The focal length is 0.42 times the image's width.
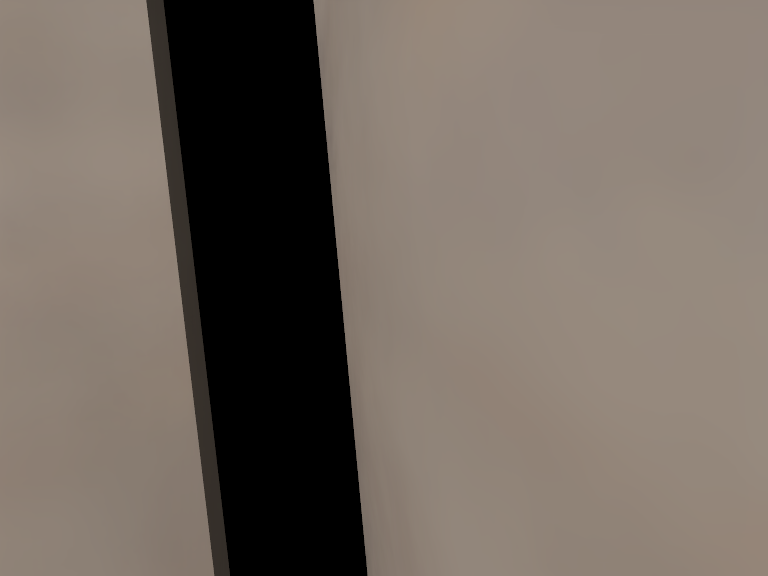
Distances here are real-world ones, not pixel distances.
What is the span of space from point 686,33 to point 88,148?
1.556 ft

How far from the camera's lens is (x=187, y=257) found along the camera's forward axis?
413 mm

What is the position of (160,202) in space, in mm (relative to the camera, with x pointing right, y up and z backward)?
(-239, 92, -371)

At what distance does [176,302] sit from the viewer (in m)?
0.378

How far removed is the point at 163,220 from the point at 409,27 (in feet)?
1.128

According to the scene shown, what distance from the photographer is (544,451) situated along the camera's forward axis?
7.9 centimetres

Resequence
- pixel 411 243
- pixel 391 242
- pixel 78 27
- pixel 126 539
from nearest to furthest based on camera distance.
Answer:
pixel 411 243 → pixel 391 242 → pixel 78 27 → pixel 126 539

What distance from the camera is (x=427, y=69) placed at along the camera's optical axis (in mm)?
122

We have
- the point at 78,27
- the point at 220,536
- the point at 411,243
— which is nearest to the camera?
the point at 411,243

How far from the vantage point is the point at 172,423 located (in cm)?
38.1

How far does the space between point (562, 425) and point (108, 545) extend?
0.509 meters

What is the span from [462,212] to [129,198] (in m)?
0.396

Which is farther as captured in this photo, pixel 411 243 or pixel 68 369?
pixel 68 369

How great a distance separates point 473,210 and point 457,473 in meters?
0.098

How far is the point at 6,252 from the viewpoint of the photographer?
1.122 feet

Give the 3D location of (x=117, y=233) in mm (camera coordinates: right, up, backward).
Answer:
(-279, 57, -363)

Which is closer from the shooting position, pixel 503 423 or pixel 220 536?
pixel 503 423

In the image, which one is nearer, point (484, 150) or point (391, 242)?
point (484, 150)

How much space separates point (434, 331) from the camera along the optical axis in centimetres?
14.1

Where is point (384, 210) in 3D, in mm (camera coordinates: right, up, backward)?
(0, 45, -201)

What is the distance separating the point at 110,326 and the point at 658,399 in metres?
0.454

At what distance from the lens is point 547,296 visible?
7.3 cm

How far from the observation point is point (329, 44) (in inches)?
13.92
